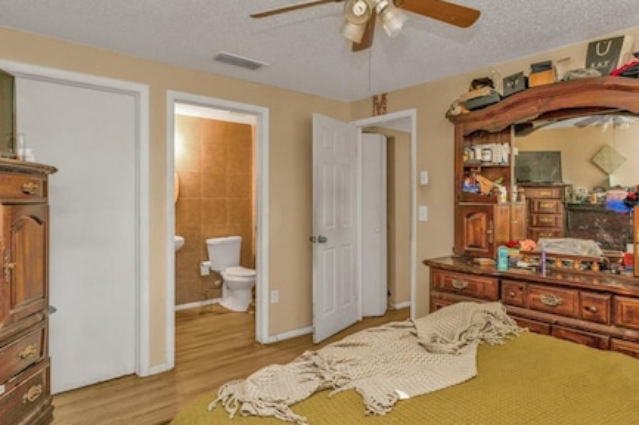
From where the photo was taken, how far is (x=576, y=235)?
2738mm

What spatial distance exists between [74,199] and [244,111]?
147 centimetres

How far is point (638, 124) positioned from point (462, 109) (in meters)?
1.13

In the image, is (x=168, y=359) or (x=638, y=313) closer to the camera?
(x=638, y=313)

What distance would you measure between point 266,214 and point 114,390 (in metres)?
1.73

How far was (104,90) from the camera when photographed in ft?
10.4

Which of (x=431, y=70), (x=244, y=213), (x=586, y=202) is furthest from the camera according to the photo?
(x=244, y=213)

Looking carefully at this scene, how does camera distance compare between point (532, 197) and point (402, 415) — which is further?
point (532, 197)

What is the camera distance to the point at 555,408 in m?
1.22

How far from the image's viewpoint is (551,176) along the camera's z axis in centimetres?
290

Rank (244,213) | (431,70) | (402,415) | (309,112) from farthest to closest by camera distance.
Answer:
(244,213), (309,112), (431,70), (402,415)

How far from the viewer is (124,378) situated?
10.8 ft

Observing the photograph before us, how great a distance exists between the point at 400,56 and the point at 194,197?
3.20 meters

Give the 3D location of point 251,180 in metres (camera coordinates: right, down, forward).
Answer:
(-0.87, -0.42, 5.74)

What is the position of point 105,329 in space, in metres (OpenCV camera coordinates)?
(-1.52, 0.84, 3.23)

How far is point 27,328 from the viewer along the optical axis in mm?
2422

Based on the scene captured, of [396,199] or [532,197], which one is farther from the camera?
[396,199]

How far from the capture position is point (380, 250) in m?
4.83

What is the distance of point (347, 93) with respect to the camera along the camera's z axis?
13.6 feet

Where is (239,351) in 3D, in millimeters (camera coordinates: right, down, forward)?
(-663, 1179, 3742)

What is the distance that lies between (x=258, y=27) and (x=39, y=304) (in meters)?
2.01

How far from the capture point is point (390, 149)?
4939mm

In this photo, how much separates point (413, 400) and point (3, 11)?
2866 millimetres
